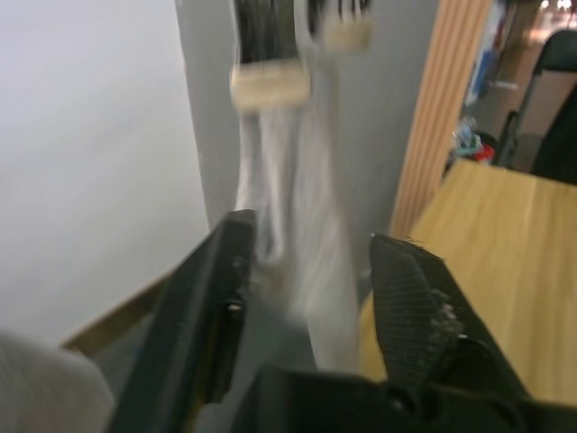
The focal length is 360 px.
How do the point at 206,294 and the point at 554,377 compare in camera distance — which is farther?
the point at 554,377

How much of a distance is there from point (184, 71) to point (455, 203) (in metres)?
0.746

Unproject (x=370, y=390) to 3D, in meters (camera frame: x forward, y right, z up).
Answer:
(0.047, 0.011, -0.023)

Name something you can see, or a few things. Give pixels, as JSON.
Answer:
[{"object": "grey sock", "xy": [297, 226]}]

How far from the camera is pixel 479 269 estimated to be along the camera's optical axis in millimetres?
305

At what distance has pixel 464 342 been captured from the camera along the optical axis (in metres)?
0.063

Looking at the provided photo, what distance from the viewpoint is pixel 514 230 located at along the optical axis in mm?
339

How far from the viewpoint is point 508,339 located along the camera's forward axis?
0.247 metres

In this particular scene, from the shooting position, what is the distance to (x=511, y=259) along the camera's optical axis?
0.309 metres

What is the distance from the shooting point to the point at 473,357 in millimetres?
63

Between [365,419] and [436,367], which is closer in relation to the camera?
[365,419]

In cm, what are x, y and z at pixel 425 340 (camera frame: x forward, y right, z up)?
(6.9, 2.7, -2.4)

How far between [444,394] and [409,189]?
0.422 m

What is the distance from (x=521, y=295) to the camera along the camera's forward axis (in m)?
0.277

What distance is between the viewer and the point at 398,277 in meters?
0.085

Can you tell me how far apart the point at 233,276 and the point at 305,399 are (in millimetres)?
30

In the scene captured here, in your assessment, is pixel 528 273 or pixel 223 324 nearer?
pixel 223 324
